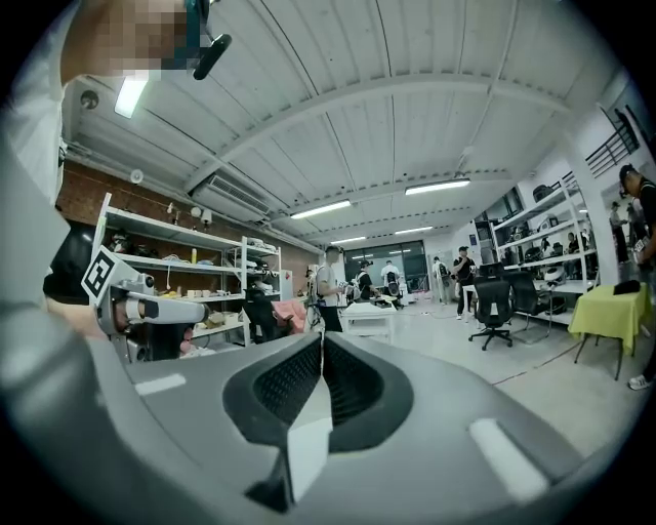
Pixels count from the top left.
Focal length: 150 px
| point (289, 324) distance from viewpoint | 251cm |
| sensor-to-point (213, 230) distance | 288cm |
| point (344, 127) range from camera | 171cm |
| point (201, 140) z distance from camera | 149cm |
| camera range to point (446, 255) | 512cm |
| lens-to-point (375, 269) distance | 570cm |
